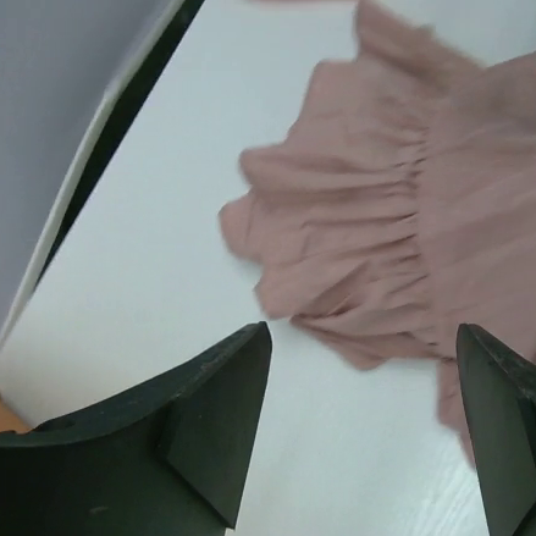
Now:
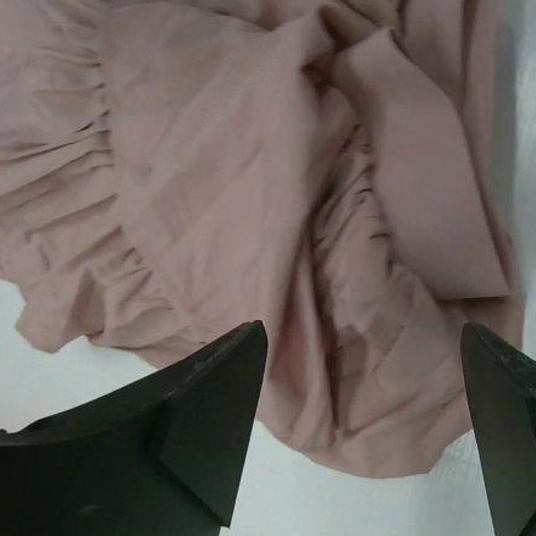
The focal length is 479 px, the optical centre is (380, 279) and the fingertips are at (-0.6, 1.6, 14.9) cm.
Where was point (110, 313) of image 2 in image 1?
[375, 297]
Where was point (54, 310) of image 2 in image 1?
[312, 284]
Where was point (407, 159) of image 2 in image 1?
out of view
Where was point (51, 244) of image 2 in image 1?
[318, 237]
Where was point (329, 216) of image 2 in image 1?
out of view
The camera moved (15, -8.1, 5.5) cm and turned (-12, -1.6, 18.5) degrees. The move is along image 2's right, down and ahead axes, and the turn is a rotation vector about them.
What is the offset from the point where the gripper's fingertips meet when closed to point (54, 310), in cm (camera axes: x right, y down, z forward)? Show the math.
In image 1: (312, 284)
Lens distortion: small
Without the rotation = (312, 284) rotated by (12, 1.6, -18.5) degrees = (313, 204)
Parallax in x = 313 - 54 = 259 px
Pixels from centre = 313 - 380 = -67 px
Depth = (focal length · move right - pixels from centre · move ahead) / parallax = (479 · 15 - (-67) · 5.5) / 259 = (7185 - (-368.5)) / 259 = 7553.5 / 259 = 29.2 cm
Right of the camera ≈ -20.2 cm
Down from the camera ≈ 1.9 cm
Offset = (right, down, depth) - fingertips = (-20.2, 1.9, 29.2) - (-0.6, 1.6, 14.9) = (-19.6, 0.3, 14.3) cm
Would the fingertips close on that exact spot? no
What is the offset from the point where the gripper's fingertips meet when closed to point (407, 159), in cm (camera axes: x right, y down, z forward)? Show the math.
In image 1: out of view, so can't triangulate
Depth ≈ 20.7 cm
Right of the camera = (x - centre x) · depth / focal length = (407 - 380) · 20.7 / 479 = 1.2 cm
Down from the camera = (y - centre y) · depth / focal length = (159 - 279) · 20.7 / 479 = -5.2 cm
Offset = (right, down, depth) - fingertips = (1.2, -5.2, 20.7) - (-0.6, 1.6, 14.9) = (1.8, -6.8, 5.8) cm
Would the fingertips close on that exact spot? no
